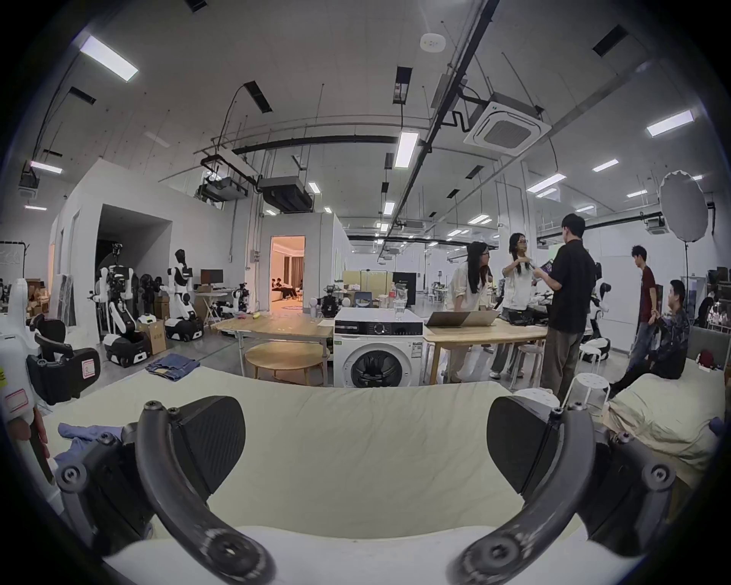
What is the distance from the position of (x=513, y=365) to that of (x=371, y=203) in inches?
313.56

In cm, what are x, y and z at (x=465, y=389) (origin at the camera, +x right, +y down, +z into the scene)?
(50.6, 48.6, 95.2)

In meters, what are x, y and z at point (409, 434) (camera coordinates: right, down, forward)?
(0.154, 0.493, 0.639)

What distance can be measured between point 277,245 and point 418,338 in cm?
634.1

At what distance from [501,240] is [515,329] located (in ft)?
18.196

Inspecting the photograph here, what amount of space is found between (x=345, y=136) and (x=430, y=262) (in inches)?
235.65

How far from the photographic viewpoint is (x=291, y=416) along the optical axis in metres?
0.719

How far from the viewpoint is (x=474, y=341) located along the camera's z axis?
4.253ft

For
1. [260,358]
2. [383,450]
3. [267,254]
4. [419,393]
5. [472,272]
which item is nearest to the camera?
[383,450]

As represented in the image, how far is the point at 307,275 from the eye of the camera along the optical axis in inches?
244.86

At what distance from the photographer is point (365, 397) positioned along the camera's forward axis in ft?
3.040

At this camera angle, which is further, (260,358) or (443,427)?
(260,358)

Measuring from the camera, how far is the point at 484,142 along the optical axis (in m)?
2.433

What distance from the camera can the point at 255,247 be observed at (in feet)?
19.217

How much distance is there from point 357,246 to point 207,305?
5.924m

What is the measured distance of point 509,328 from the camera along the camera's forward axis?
155.0 centimetres

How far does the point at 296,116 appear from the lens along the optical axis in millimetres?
4010

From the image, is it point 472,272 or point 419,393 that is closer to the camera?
point 419,393

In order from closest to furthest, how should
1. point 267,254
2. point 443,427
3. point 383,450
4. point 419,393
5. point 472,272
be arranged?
1. point 383,450
2. point 443,427
3. point 419,393
4. point 472,272
5. point 267,254

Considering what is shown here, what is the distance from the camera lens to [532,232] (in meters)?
5.068

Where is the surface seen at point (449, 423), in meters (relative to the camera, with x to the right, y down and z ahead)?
(0.321, 0.496, 0.687)

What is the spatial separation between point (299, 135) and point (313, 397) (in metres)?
6.176

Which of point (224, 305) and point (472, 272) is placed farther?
point (224, 305)
